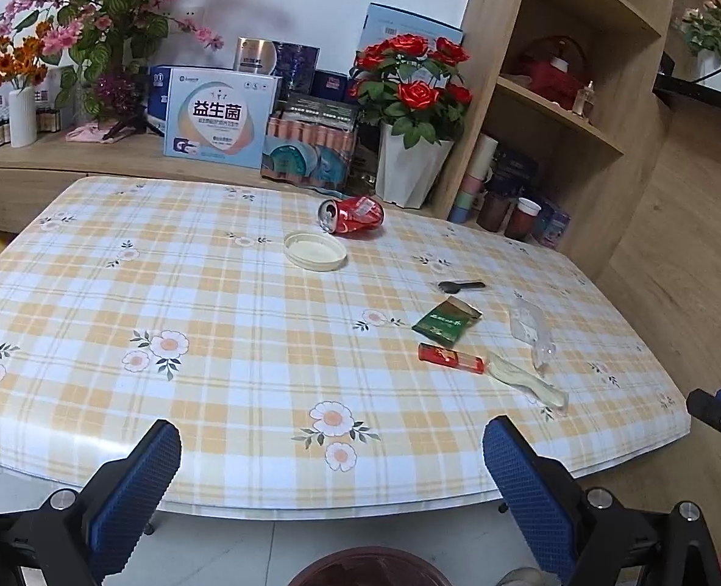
Which is nearest the camera out of the spot at pixel (522, 280) and the spot at pixel (175, 460)?
spot at pixel (175, 460)
Could you estimate how far the spot at pixel (169, 11) is from the camera, in centimetres? Round it. Number only.
82
What is the distance between the camera and the spot at pixel (442, 242), in centimetres? Round it. Number only.
71
I want to know how far the spot at pixel (76, 202) is from the camera. In centimetres, please. Round it. Number only.
49
Looking at this photo, what's the depth of the spot at pixel (278, 164), in centimetres? Round it. Number only.
80
Tell me the distance from the camera to the spot at pixel (439, 562). In centimetres, please. Round it. Number only.
65
how far is the spot at pixel (175, 460) from the spot at pixel (522, 280) in real life
In centimetres, please. Round it. Number only.
71
how far the spot at pixel (442, 242) from the spot at pixel (439, 562)
In centimetres, please. Round it. Number only.
68
